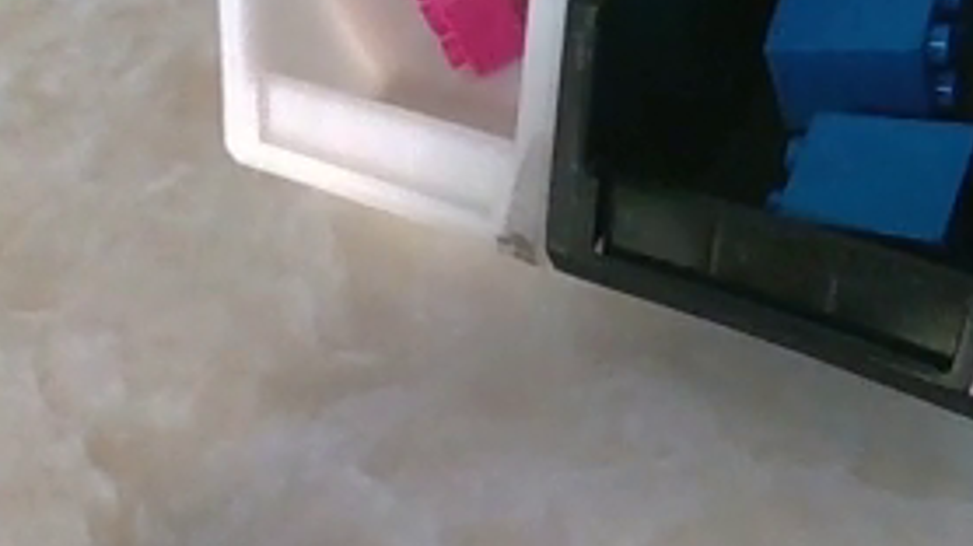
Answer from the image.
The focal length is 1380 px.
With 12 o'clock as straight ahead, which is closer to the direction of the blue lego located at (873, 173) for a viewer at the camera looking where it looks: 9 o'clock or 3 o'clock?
3 o'clock
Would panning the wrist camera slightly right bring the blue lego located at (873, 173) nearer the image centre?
yes
